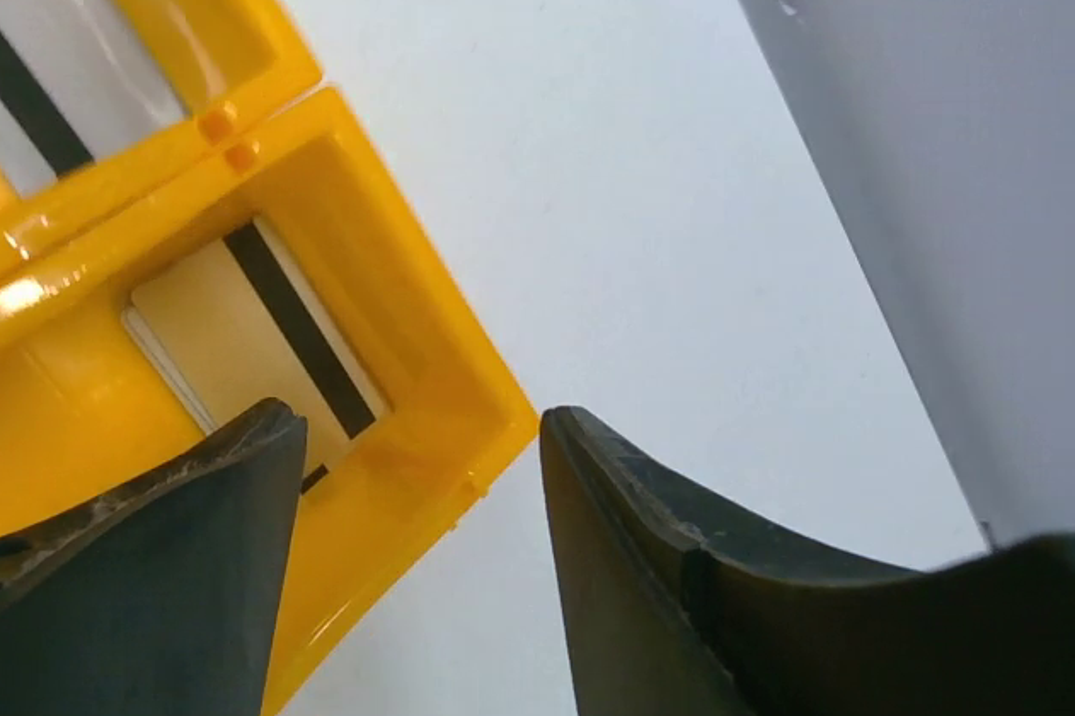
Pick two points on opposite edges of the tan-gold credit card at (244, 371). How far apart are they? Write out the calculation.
Physical size ≈ 5.9 cm
Opposite edges: (187, 410), (329, 315)
Size in the image = √((329 - 187)² + (410 - 315)²) = 171 px
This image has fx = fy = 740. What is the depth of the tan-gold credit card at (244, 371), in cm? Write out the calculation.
Distance = focal length × physical size / size in the image = 740 × 5.9 / 171 = 25.5 cm
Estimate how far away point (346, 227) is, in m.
0.23
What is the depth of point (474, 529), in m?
0.31
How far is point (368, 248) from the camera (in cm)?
21.9
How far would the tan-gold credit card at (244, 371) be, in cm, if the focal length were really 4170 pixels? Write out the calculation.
Distance = focal length × physical size / size in the image = 4170 × 5.9 / 171 = 143.9 cm
